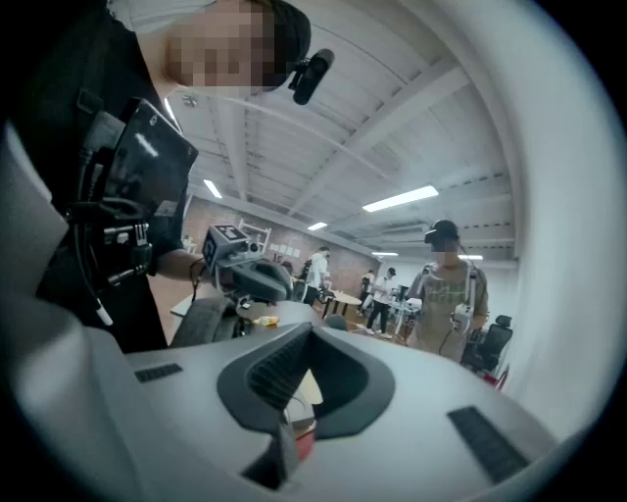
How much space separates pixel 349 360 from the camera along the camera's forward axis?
6.3 cm

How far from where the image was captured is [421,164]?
1.75m

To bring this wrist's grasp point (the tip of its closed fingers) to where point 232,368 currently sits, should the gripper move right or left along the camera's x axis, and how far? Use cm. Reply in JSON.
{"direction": "left", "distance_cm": 2.4}

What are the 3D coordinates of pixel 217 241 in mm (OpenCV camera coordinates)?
(-152, -12, 216)

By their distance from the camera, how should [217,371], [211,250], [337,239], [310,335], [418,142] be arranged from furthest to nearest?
[337,239] → [418,142] → [211,250] → [310,335] → [217,371]

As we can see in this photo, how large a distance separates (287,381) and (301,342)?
0.090ft

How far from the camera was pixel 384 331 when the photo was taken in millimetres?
3445

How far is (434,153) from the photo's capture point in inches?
57.89

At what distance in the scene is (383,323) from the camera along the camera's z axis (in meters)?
3.42

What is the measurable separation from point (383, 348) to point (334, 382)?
0.04 metres

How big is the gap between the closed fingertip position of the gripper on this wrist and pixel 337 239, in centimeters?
520.3

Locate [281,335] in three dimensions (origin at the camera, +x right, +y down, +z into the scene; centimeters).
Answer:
(-1.9, 5.4, 8.5)

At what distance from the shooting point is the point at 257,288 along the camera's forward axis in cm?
21.0

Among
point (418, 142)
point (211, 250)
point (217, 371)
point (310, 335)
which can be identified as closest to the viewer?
point (217, 371)

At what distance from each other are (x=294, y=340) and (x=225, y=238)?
0.21m

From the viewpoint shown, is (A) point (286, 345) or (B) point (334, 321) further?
(B) point (334, 321)

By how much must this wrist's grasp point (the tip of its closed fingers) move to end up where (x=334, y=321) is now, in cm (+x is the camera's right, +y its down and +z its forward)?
(26.4, 74.6, 143.7)

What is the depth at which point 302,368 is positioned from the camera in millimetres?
90

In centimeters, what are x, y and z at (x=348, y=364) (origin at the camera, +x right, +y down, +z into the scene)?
(1.9, 5.8, 6.3)

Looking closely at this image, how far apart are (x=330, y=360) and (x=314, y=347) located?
21 millimetres

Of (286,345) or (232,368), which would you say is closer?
(232,368)

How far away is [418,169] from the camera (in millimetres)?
1865

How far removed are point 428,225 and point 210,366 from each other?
14.023 ft

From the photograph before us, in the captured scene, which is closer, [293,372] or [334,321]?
[293,372]

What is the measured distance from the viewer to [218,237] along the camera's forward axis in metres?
0.23

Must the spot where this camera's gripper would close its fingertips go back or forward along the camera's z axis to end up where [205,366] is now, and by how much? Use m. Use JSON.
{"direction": "back", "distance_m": 0.065}
